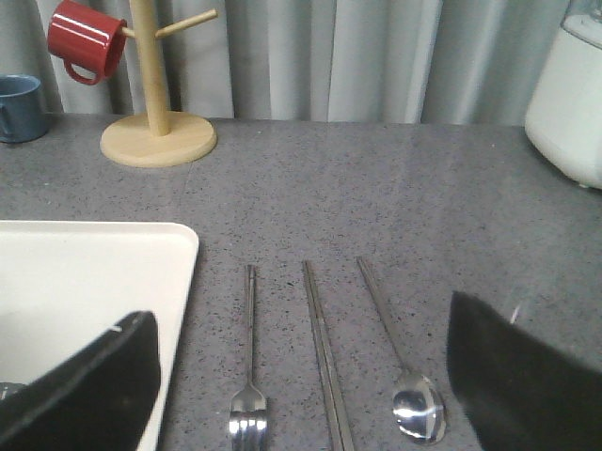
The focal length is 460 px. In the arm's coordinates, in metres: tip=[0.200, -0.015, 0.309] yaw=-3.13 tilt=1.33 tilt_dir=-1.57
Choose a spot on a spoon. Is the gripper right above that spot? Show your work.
Spoon: at (404, 377)
Going straight down, the gripper lands: below the picture
Error right in the picture ≈ 0.075 m
Error up in the picture ≈ 0.136 m
Picture right, in the arm's axes = (cos(yaw), sin(yaw)) = (cos(-3.13), sin(-3.13)) = (-1.000, -0.012)
Picture up, in the arm's axes = (-sin(yaw), cos(yaw)) = (0.012, -1.000)
Move = error right × picture right + error up × picture up = 0.075 × (-1.000, -0.012) + 0.136 × (0.012, -1.000) = (-0.073, -0.137) m
Goal = tip + move = (0.200, -0.015) + (-0.073, -0.137) = (0.127, -0.152) m
Distance to move = √((-0.073)² + (-0.137)²) = 0.155 m
Lined up (within 0.02 m)? 0.155 ≥ 0.02, so no
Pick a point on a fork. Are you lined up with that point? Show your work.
Fork: at (249, 377)
Going straight down, the gripper lands: below the picture
Error right in the picture ≈ -0.038 m
Error up in the picture ≈ 0.132 m
Picture right, in the arm's axes = (cos(yaw), sin(yaw)) = (cos(-3.13), sin(-3.13)) = (-1.000, -0.012)
Picture up, in the arm's axes = (-sin(yaw), cos(yaw)) = (0.012, -1.000)
Move = error right × picture right + error up × picture up = -0.038 × (-1.000, -0.012) + 0.132 × (0.012, -1.000) = (0.040, -0.132) m
Goal = tip + move = (0.200, -0.015) + (0.040, -0.132) = (0.240, -0.147) m
Distance to move = √(0.040² + (-0.132)²) = 0.138 m
Lined up (within 0.02 m)? 0.138 ≥ 0.02, so no
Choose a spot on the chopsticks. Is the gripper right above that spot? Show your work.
Chopsticks: at (324, 361)
Going straight down, the gripper lands: below the picture
Error right in the picture ≈ 0.017 m
Error up in the picture ≈ 0.148 m
Picture right, in the arm's axes = (cos(yaw), sin(yaw)) = (cos(-3.13), sin(-3.13)) = (-1.000, -0.012)
Picture up, in the arm's axes = (-sin(yaw), cos(yaw)) = (0.012, -1.000)
Move = error right × picture right + error up × picture up = 0.017 × (-1.000, -0.012) + 0.148 × (0.012, -1.000) = (-0.015, -0.148) m
Goal = tip + move = (0.200, -0.015) + (-0.015, -0.148) = (0.185, -0.163) m
Distance to move = √((-0.015)² + (-0.148)²) = 0.149 m
Lined up (within 0.02 m)? 0.149 ≥ 0.02, so no
